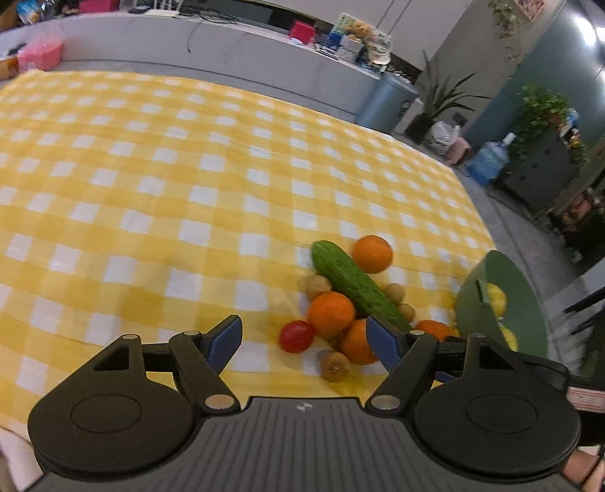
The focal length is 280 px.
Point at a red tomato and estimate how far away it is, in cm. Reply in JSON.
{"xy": [297, 336], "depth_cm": 22.4}
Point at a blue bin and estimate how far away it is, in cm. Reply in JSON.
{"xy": [386, 100], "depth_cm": 139.7}
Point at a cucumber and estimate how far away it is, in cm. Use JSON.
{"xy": [356, 290], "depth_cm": 26.2}
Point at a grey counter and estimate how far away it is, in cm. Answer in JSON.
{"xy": [227, 49], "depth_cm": 121.4}
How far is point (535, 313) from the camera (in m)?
0.339
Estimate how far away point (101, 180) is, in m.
0.243
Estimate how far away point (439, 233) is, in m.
0.449
